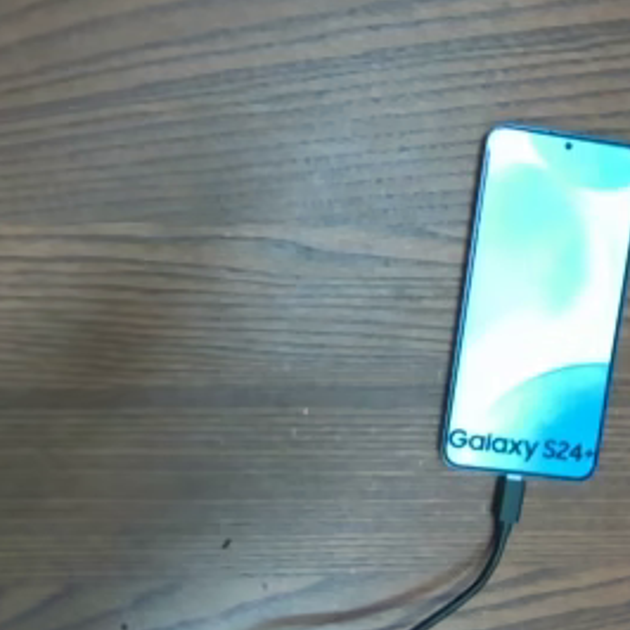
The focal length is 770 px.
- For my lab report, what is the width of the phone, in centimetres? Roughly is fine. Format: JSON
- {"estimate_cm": 7}
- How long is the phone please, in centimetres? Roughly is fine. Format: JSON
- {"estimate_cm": 16}
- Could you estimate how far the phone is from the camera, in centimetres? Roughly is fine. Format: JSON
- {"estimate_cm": 35}
